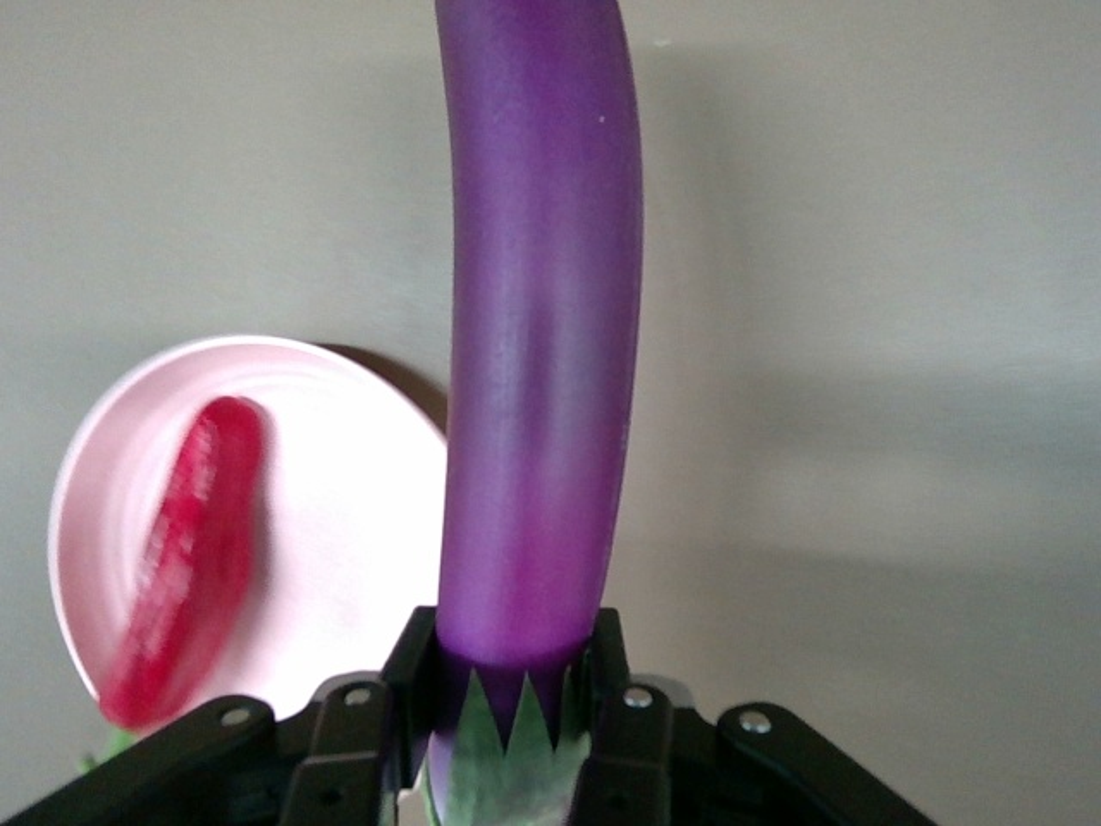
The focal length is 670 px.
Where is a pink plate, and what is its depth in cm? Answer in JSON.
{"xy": [353, 474], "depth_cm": 27.5}
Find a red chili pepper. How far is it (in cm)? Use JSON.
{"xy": [196, 567], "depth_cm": 25.3}
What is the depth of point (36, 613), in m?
0.32
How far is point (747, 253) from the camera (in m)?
0.24
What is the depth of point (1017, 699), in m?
0.24
